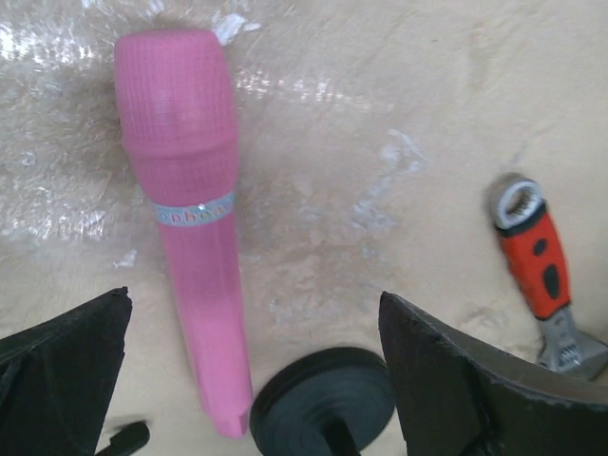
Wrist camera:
pixel <514, 155>/pixel <284, 161> farther from lens: pixel <514, 155>
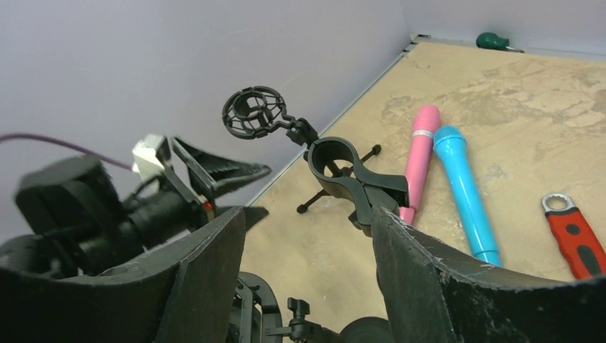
pixel <150, 115>/pixel <406, 69> farther from lens: pixel <406, 69>
